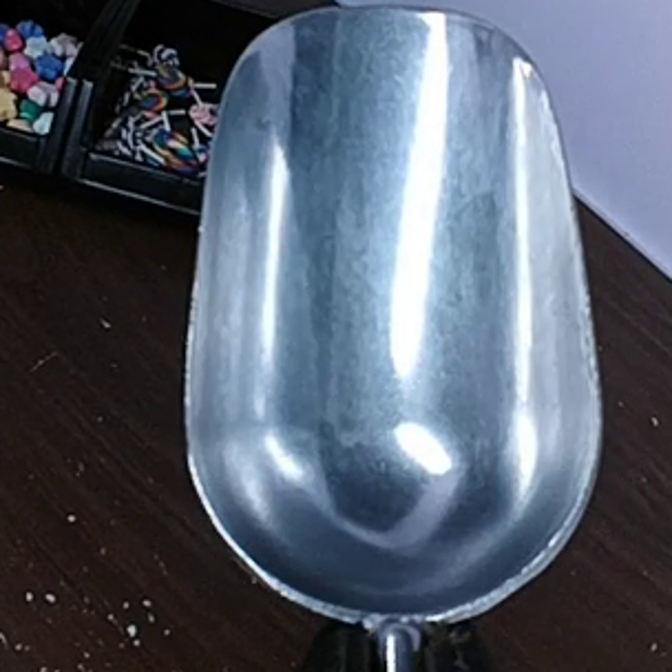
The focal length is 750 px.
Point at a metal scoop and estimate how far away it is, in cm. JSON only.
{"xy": [392, 405], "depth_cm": 11.3}
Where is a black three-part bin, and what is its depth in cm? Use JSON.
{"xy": [118, 12], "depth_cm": 46.0}
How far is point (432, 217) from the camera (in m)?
0.125
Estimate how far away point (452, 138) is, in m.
0.130
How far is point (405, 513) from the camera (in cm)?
10.7
